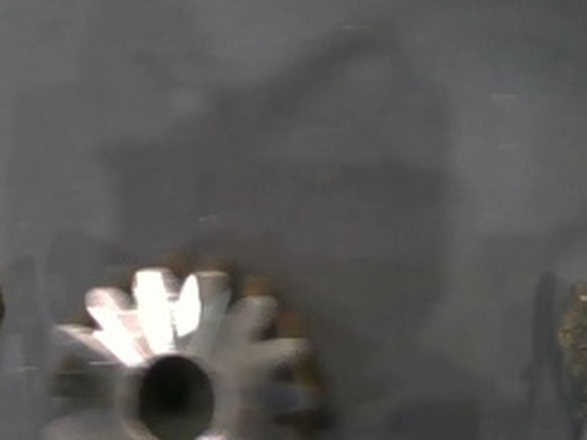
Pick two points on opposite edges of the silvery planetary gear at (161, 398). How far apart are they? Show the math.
Real size ~ 3.9 cm
Edges: (60, 398), (311, 398)
Size in the image = 311 - 60 = 251 px
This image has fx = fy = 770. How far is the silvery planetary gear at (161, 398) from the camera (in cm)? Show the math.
Depth = focal length * real size / size in the image = 770 * 3.9 / 251 = 12.0 cm
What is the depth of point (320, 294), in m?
0.14
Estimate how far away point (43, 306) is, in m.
0.14
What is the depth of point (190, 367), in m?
0.12
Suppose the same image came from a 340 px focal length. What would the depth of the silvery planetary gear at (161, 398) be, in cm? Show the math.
Depth = focal length * real size / size in the image = 340 * 3.9 / 251 = 5.3 cm
